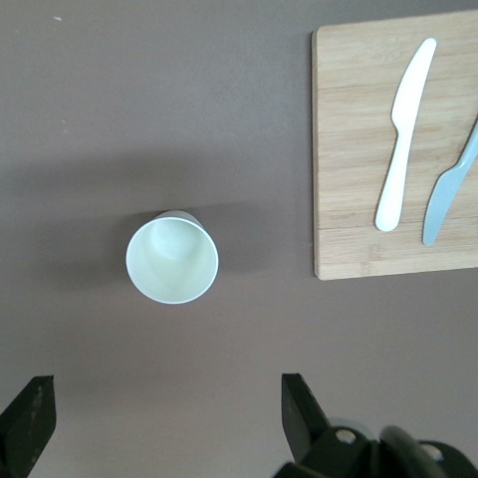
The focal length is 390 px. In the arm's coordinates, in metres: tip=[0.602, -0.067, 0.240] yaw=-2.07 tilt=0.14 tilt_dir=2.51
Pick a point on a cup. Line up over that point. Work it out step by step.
Cup: at (172, 261)
Going straight down, the gripper lands at: (184, 240)
Error right in the image ≈ -0.012 m
Error up in the image ≈ -0.020 m
Image right, in the arm's axes = (cos(yaw), sin(yaw)) = (cos(-2.07), sin(-2.07)) = (-0.479, -0.878)
Image up, in the arm's axes = (-sin(yaw), cos(yaw)) = (0.878, -0.479)
Move = error right * image right + error up * image up = -0.012 * (-0.479, -0.878) + (-0.020) * (0.878, -0.479) = (-0.012, 0.020) m
Goal = tip + move = (0.602, -0.067) + (-0.012, 0.020) = (0.590, -0.047) m
Length of the move = sqrt((-0.012)^2 + 0.020^2) = 0.023 m
Lined up before the move (within 0.02 m)? 0.023 >= 0.02, so no
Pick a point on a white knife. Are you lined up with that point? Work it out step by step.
White knife: at (411, 87)
Going straight down, the gripper lands at: (184, 240)
Error right in the image ≈ 0.208 m
Error up in the image ≈ 0.144 m
Image right, in the arm's axes = (cos(yaw), sin(yaw)) = (cos(-2.07), sin(-2.07)) = (-0.479, -0.878)
Image up, in the arm's axes = (-sin(yaw), cos(yaw)) = (0.878, -0.479)
Move = error right * image right + error up * image up = 0.208 * (-0.479, -0.878) + 0.144 * (0.878, -0.479) = (0.027, -0.252) m
Goal = tip + move = (0.602, -0.067) + (0.027, -0.252) = (0.629, -0.319) m
Length of the move = sqrt(0.027^2 + (-0.252)^2) = 0.253 m
Lined up (within 0.02 m)? 0.253 >= 0.02, so no
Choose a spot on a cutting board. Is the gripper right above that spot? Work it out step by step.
Cutting board: at (360, 59)
Going straight down, the gripper lands at: (184, 240)
Error right in the image ≈ 0.160 m
Error up in the image ≈ 0.168 m
Image right, in the arm's axes = (cos(yaw), sin(yaw)) = (cos(-2.07), sin(-2.07)) = (-0.479, -0.878)
Image up, in the arm's axes = (-sin(yaw), cos(yaw)) = (0.878, -0.479)
Move = error right * image right + error up * image up = 0.160 * (-0.479, -0.878) + 0.168 * (0.878, -0.479) = (0.071, -0.221) m
Goal = tip + move = (0.602, -0.067) + (0.071, -0.221) = (0.673, -0.288) m
Length of the move = sqrt(0.071^2 + (-0.221)^2) = 0.232 m
Lined up (within 0.02 m)? 0.232 >= 0.02, so no
